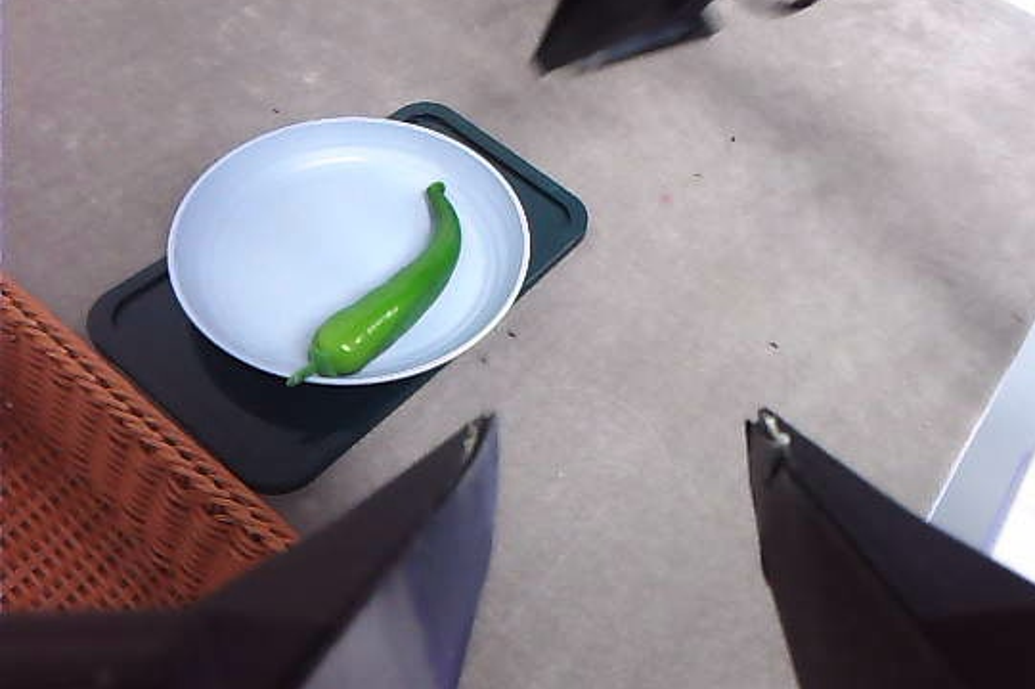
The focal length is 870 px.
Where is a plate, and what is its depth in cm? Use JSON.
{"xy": [299, 221], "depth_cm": 54.0}
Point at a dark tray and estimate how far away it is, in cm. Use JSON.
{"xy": [278, 435], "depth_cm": 45.7}
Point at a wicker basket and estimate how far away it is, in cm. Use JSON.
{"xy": [121, 517], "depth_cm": 40.8}
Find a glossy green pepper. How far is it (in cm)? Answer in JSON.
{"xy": [368, 326], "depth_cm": 47.1}
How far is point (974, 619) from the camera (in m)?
0.07
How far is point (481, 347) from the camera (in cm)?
51.6
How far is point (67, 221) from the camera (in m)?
0.52
